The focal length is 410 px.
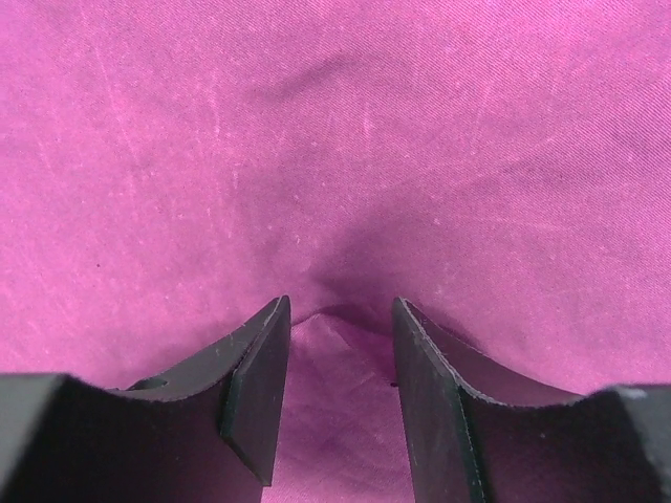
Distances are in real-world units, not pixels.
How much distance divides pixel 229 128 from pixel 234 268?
5.5cm

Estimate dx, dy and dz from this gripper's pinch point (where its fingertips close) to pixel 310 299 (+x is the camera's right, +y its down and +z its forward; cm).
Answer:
(-1.2, -0.1, 2.1)

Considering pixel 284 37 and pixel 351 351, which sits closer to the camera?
pixel 284 37

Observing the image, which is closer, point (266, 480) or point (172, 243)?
point (266, 480)

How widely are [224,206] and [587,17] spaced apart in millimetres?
139

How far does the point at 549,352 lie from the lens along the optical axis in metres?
0.169

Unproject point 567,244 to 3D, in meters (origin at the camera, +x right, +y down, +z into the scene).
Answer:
(0.084, -0.005, 0.154)

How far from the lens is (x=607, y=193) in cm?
14.7

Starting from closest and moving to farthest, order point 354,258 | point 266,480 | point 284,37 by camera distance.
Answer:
1. point 266,480
2. point 284,37
3. point 354,258

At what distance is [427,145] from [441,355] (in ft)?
0.271

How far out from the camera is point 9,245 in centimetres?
17.6

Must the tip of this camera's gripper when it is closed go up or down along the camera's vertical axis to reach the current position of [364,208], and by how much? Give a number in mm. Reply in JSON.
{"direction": "up", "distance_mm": 37}

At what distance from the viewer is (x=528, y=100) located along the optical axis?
0.453 ft

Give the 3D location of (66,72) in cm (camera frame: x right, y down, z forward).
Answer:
(-10.1, -6.8, 14.8)

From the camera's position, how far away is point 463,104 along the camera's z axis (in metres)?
0.141

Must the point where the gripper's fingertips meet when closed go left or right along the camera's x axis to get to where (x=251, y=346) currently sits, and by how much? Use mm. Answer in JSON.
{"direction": "left", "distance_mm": 20}

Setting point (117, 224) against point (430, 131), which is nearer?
point (430, 131)

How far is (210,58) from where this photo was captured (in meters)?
0.142

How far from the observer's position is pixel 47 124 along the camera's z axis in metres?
0.156

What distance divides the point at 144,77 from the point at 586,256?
17.6 cm

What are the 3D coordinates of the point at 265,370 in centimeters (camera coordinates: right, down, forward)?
(-2.0, 2.8, 10.3)

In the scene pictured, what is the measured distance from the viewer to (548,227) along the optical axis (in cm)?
15.3

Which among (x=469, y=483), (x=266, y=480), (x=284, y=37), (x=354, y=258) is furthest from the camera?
(x=354, y=258)

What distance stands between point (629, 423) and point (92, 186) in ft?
0.601

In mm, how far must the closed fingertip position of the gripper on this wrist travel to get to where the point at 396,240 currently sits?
34

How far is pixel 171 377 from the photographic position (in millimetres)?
77

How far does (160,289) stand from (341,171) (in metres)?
0.092
